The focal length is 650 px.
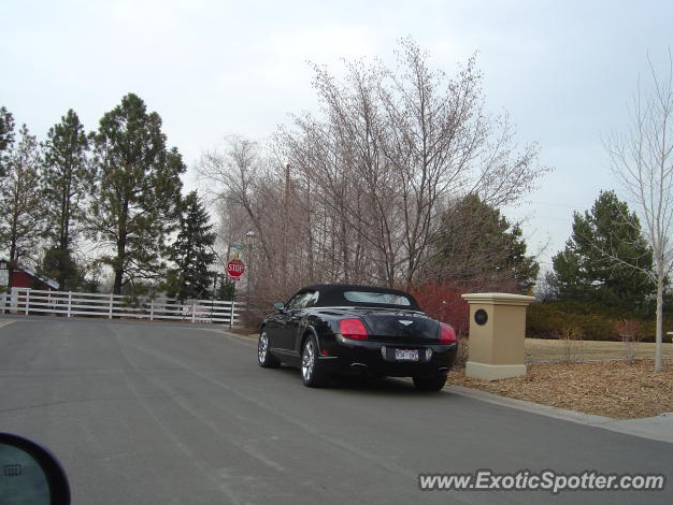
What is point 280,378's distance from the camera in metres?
10.1

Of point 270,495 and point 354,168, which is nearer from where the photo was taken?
point 270,495

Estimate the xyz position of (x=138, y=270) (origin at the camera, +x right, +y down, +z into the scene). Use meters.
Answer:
(-11.98, 1.07, 39.30)

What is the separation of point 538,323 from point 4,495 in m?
26.0

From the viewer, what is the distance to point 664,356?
559 inches

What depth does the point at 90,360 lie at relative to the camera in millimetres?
11291

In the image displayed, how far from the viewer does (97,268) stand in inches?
1520

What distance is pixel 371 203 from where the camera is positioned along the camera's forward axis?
13.8 metres

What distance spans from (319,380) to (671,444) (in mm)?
4330

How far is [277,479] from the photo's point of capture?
4.49 meters

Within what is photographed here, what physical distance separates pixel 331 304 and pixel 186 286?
4172 cm

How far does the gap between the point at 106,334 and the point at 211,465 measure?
46.0 feet

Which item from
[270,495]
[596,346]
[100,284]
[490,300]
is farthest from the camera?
[100,284]

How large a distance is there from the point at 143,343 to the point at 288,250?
4412 mm

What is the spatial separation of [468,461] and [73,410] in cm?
403

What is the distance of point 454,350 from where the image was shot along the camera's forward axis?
8857 millimetres

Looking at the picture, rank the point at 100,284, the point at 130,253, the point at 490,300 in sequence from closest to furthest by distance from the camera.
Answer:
the point at 490,300
the point at 130,253
the point at 100,284

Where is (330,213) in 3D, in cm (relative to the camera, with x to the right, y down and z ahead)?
(-13, -88, 1466)

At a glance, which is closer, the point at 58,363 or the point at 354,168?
the point at 58,363

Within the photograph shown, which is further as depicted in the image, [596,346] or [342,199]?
[596,346]

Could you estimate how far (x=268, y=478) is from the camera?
4514 millimetres

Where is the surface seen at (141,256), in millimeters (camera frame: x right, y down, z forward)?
(-11697, 224, 39024)

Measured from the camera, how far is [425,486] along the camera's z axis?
14.7 feet
